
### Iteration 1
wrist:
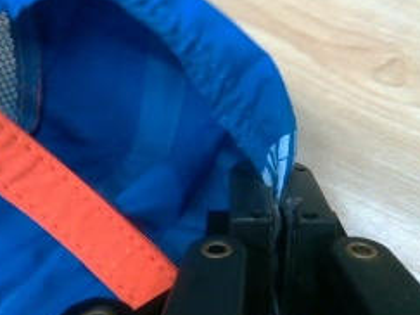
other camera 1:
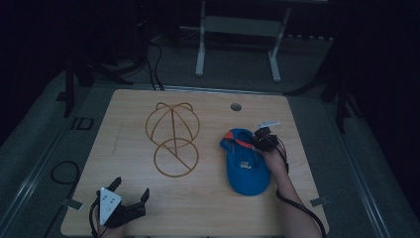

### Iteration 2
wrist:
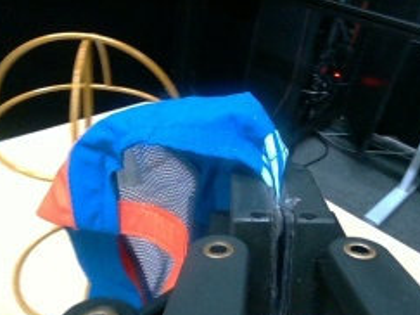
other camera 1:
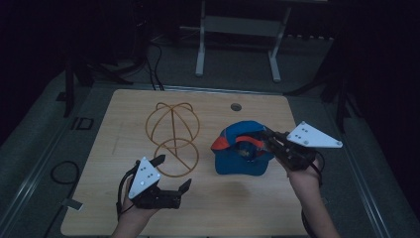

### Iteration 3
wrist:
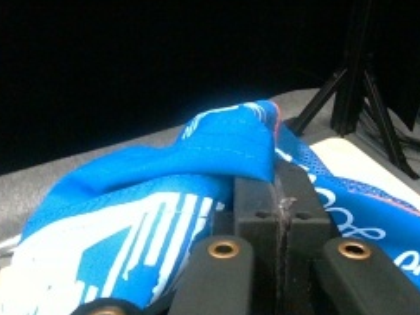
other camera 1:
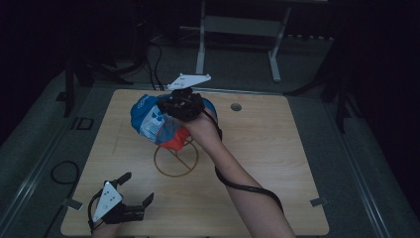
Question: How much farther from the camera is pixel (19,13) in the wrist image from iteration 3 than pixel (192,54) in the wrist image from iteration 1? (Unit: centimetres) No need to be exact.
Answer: 89 cm

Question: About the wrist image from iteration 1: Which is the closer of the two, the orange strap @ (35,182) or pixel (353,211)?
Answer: the orange strap @ (35,182)

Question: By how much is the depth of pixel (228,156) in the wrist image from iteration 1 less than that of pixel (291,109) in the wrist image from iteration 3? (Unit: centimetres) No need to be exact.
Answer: 142 cm

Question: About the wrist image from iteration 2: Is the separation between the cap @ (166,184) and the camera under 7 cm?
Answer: nope

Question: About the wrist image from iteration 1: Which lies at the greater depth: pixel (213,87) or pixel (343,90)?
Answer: pixel (343,90)

